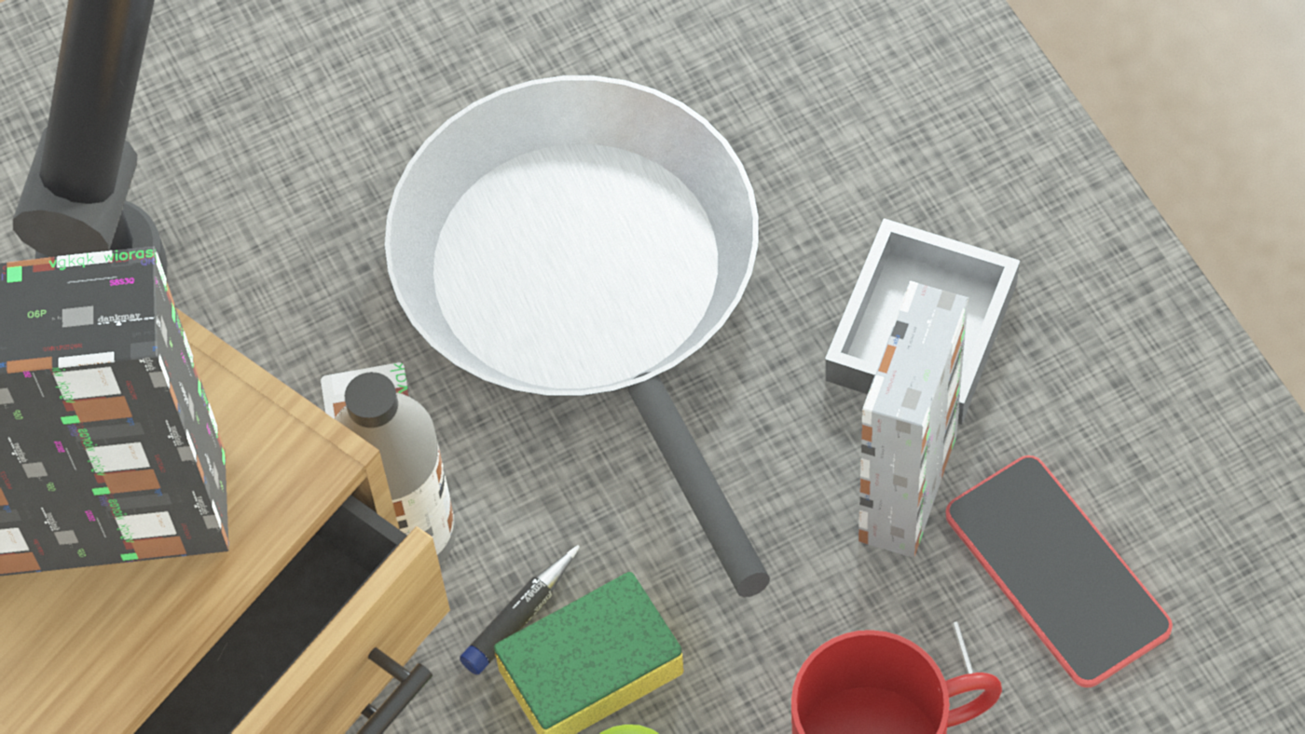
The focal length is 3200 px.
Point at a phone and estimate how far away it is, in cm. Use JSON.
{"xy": [1058, 571], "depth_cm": 196.1}
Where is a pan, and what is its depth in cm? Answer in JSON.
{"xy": [582, 256], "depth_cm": 208.9}
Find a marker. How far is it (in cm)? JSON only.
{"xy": [515, 615], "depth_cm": 195.3}
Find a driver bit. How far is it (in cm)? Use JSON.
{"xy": [962, 648], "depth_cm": 194.4}
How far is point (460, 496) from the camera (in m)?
2.01
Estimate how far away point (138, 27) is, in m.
1.80
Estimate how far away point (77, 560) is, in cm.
172.5
